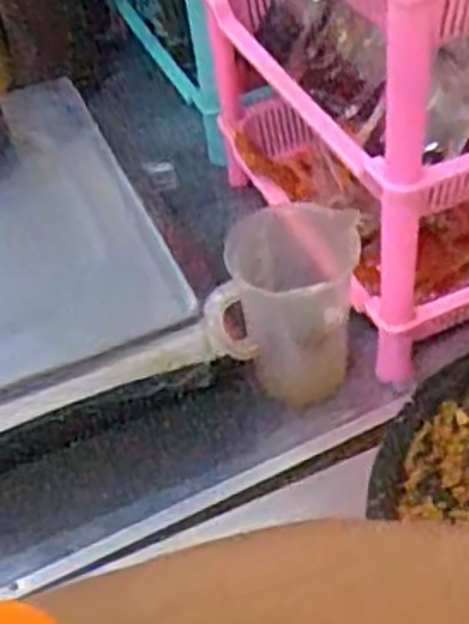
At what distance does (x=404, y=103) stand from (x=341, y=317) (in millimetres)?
171

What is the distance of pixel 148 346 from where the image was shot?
676 millimetres

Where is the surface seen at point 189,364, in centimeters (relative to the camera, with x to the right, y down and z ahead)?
(-3.2, 3.8, 70.0)

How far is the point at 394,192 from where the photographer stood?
24.25 inches

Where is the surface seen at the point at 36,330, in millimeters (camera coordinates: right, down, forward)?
(-145, 14, 730)

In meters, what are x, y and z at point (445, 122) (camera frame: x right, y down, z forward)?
(0.140, -0.125, 0.635)

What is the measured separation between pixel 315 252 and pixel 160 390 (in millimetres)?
154

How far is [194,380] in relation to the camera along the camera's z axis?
717 millimetres

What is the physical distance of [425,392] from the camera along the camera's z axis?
645mm

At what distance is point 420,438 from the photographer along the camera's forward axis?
632mm

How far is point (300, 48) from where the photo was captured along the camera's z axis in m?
0.777

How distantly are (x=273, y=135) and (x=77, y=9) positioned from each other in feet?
0.812

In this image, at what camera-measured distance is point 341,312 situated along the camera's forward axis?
677mm

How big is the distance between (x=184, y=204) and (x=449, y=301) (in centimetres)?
33.2

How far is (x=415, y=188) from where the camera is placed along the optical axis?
61.3 centimetres

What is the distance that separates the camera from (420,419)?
637mm
